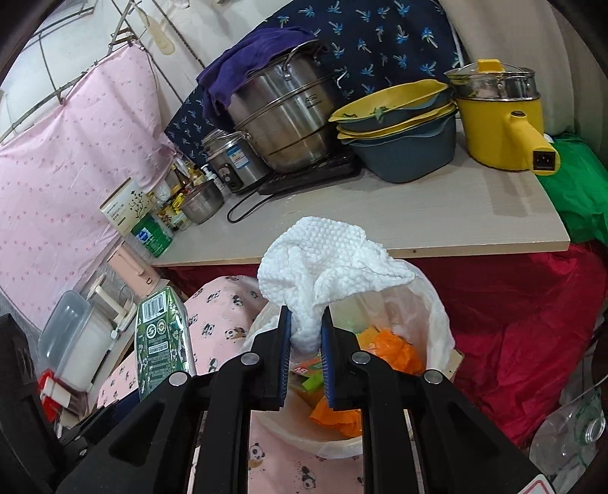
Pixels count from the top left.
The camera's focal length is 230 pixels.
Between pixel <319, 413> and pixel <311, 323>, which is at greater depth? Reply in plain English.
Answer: Seen from the camera, of pixel <319, 413> and pixel <311, 323> the further one is pixel <319, 413>.
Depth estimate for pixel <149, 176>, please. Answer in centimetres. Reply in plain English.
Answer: Pixel <149, 176> lies at roughly 104.4 cm from the camera.
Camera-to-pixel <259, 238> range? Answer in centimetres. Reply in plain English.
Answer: The distance between the lens and pixel <259, 238> is 48.7 cm.
